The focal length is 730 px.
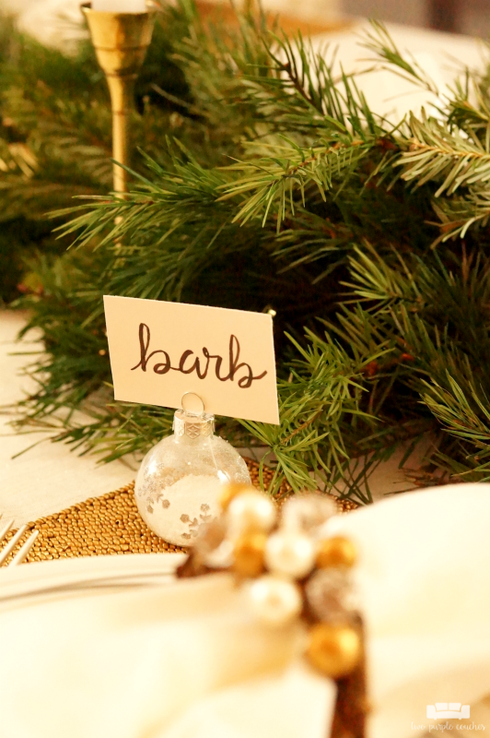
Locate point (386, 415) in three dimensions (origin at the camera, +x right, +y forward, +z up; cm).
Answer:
(9, 47, -3)

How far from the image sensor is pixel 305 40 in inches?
32.5

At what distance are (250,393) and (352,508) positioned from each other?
11cm

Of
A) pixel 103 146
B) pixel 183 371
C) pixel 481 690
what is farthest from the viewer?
pixel 103 146

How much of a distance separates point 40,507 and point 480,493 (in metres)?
0.30

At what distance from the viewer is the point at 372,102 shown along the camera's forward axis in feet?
1.74

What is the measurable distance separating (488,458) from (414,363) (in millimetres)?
73

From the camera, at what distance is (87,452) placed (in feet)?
1.61

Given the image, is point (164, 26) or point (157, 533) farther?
point (164, 26)

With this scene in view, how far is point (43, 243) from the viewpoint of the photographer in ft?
2.34

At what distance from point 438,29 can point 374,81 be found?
0.43 m

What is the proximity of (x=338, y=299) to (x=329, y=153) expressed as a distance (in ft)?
0.45

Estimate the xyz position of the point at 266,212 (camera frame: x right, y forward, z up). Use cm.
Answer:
(1, 36, 8)

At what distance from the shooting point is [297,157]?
1.27ft

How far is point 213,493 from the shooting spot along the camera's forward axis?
373mm

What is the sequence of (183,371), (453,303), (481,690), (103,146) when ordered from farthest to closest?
(103,146), (453,303), (183,371), (481,690)

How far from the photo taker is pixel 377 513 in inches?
8.0

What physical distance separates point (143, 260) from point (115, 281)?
24 millimetres

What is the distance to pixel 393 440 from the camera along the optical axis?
445 mm

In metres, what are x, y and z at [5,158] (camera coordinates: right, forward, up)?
(-0.22, 0.66, 0.19)

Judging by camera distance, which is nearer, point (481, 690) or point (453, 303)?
point (481, 690)

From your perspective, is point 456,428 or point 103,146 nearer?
point 456,428

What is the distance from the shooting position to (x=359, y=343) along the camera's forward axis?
402 millimetres
